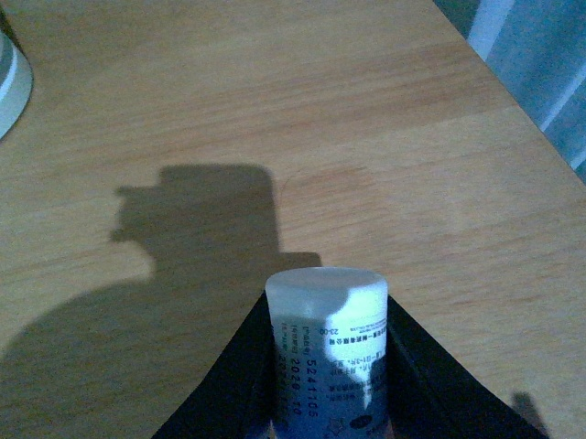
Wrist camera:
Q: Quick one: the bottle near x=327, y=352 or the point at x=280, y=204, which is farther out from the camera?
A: point at x=280, y=204
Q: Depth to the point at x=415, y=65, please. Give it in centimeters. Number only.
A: 19.4
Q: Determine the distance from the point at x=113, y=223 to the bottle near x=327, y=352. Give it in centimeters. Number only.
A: 11.5
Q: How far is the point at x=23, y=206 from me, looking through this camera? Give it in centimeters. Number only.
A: 15.6
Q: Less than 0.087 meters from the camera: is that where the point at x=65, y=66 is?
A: nope
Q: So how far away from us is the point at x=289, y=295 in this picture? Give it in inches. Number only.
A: 3.1
